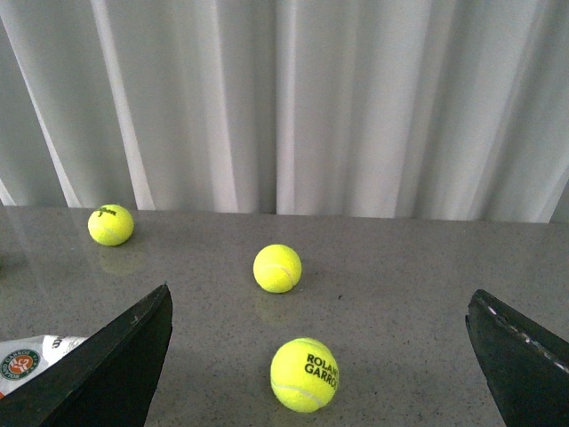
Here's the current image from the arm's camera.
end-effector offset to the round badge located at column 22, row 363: Left 10.7 in, then down 9.2 in, then forward 6.1 in.
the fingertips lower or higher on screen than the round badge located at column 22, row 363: Higher.
